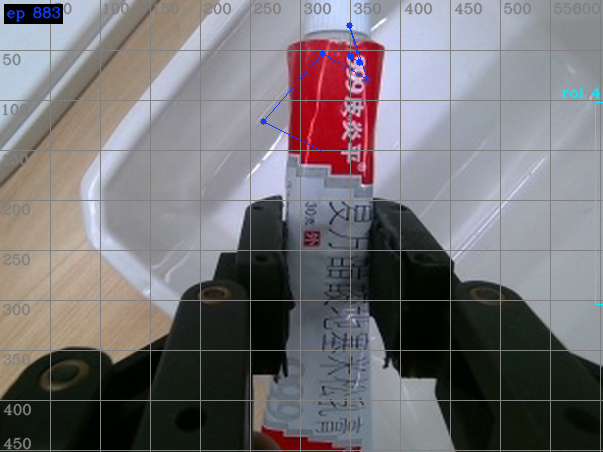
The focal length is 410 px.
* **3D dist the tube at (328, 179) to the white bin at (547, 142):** 22.0cm
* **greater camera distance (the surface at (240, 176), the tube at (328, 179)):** The surface at (240, 176)
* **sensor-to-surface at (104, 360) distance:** 6.2cm
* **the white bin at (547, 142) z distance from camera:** 25.7cm
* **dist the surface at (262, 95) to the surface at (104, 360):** 20.8cm
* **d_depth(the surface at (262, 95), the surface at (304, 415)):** 14.5cm
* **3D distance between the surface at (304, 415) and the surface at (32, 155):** 23.5cm
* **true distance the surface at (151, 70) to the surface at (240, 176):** 8.2cm
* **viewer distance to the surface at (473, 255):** 26.0cm
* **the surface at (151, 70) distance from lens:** 24.0cm
